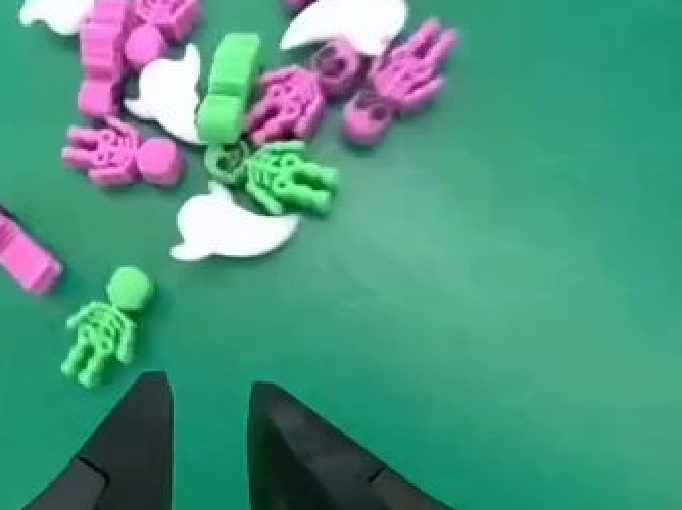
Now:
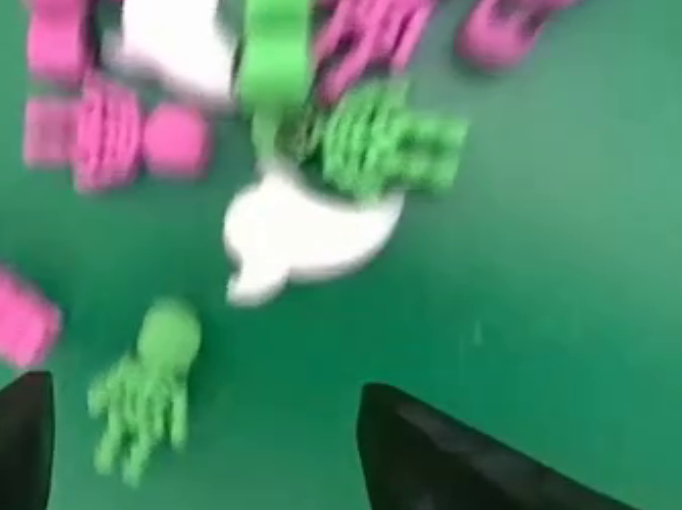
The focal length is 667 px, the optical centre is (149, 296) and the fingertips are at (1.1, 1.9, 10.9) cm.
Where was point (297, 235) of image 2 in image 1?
[224, 225]
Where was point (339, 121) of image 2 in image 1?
[257, 159]
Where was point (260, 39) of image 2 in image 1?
[211, 100]
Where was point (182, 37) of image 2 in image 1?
[171, 98]
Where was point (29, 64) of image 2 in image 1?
[78, 107]
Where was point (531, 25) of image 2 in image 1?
[382, 117]
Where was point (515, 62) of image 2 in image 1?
[371, 138]
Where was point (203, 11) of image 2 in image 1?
[185, 85]
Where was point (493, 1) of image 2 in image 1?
[357, 99]
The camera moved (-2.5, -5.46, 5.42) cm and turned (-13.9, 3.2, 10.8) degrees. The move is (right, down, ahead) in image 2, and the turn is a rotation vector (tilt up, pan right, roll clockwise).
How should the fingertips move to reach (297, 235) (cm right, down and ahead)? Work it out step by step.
Same point in image 1: (224, 225)
Lens distortion: small
With the camera's turn undone = (224, 225) rotated by (13.9, -3.2, -10.8) degrees = (159, 45)
Parallax in y = 45 - 235 = -190 px
Pixels from centre = 45 - 296 = -251 px
Depth = (focal length × move down - pixels from centre × move ahead) / parallax = (667 × (-5.46) - (-251) × 5.42) / (-190) = (-3641.82 - (-1360.42)) / (-190) = -2281.4 / (-190) = 12.0 cm
Right of the camera = (x - centre x) × depth / focal length = (297 - 149) × 12.0 / 667 = 2.7 cm
Down from the camera = (y - centre y) × depth / focal length = (235 - 296) × 12.0 / 667 = -1.1 cm
From the fingertips = (right, down, depth) - fingertips = (2.7, -1.1, 12.0) - (1.1, 1.9, 10.9) = (1.6, -3.0, 1.1) cm
Between the fingers? no
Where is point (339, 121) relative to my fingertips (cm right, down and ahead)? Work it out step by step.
Same point in image 1: (257, 159)
Lens distortion: small
With the camera's turn undone = (257, 159) rotated by (13.9, -3.2, -10.8) degrees = (181, -36)
Parallax in x = 181 - 339 = -158 px
Pixels from centre = 181 - 149 = 32 px
Depth = (focal length × move right - pixels from centre × move ahead) / parallax = (667 × (-2.5) - 32 × 5.42) / (-158) = (-1667.5 - 173.44) / (-158) = -1840.94 / (-158) = 11.7 cm
Right of the camera = (x - centre x) × depth / focal length = (339 - 149) × 11.7 / 667 = 3.3 cm
Down from the camera = (y - centre y) × depth / focal length = (121 - 296) × 11.7 / 667 = -3.1 cm
From the fingertips = (right, down, depth) - fingertips = (3.3, -3.1, 11.7) - (1.1, 1.9, 10.9) = (2.2, -5.0, 0.8) cm
Between the fingers? no
